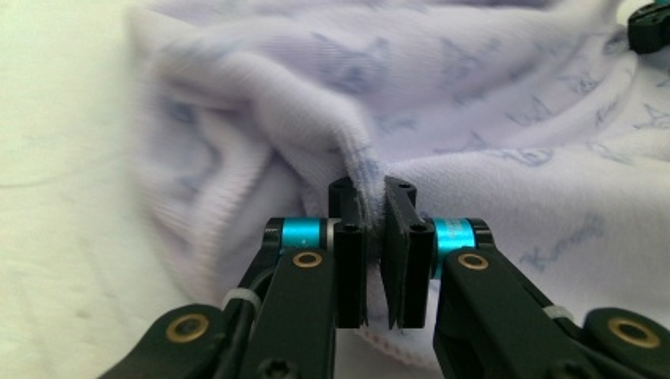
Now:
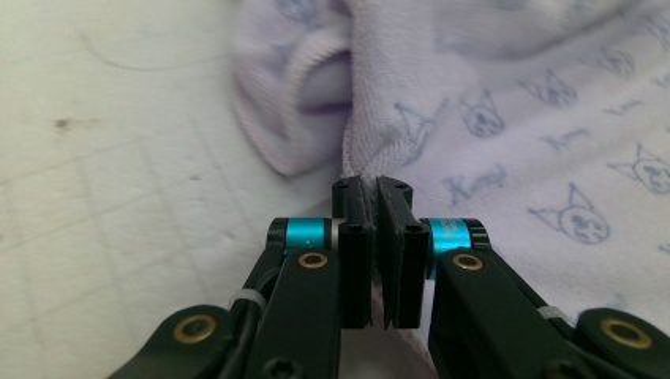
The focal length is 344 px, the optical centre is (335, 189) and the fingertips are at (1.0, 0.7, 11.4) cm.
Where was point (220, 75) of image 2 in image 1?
[118, 177]
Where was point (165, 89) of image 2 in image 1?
[50, 205]
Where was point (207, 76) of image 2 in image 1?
[102, 180]
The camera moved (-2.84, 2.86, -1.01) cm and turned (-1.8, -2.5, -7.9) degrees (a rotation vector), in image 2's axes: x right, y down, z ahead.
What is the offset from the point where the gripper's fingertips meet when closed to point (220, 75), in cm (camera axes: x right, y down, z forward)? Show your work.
Match in image 1: (118, 177)
Lens distortion: small
Corrected for the turn = (118, 177) rotated by (1.8, 2.5, 7.9) degrees = (142, 139)
Parallax in x = 142 − 220 = -78 px
Pixels from centre = 142 − 335 = -193 px
Depth = (focal length × move right − pixels from centre × move ahead) / parallax = (344 × (-2.84) − (-193) × (-1.01)) / (-78) = (-976.96 − 194.93) / (-78) = -1171.89 / (-78) = 15.0 cm
Right of the camera = (x − centre x) × depth / focal length = (220 − 335) × 15.0 / 344 = -5.0 cm
Down from the camera = (y − centre y) × depth / focal length = (75 − 189) × 15.0 / 344 = -5.0 cm
From the fingertips = (right, down, depth) − fingertips = (-5.0, -5.0, 15.0) − (1.0, 0.7, 11.4) = (-6.0, -5.7, 3.6) cm
Between the fingers? no
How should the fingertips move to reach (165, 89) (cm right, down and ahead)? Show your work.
Match in image 1: (50, 205)
Lens distortion: small
Corrected for the turn = (50, 205) rotated by (1.8, 2.5, 7.9) degrees = (75, 157)
Parallax in x = 75 − 165 = -90 px
Pixels from centre = 75 − 335 = -260 px
Depth = (focal length × move right − pixels from centre × move ahead) / parallax = (344 × (-2.84) − (-260) × (-1.01)) / (-90) = (-976.96 − 262.6) / (-90) = -1239.56 / (-90) = 13.8 cm
Right of the camera = (x − centre x) × depth / focal length = (165 − 335) × 13.8 / 344 = -6.8 cm
Down from the camera = (y − centre y) × depth / focal length = (89 − 189) × 13.8 / 344 = -4.0 cm
From the fingertips = (right, down, depth) − fingertips = (-6.8, -4.0, 13.8) − (1.0, 0.7, 11.4) = (-7.8, -4.7, 2.4) cm
Between the fingers? no
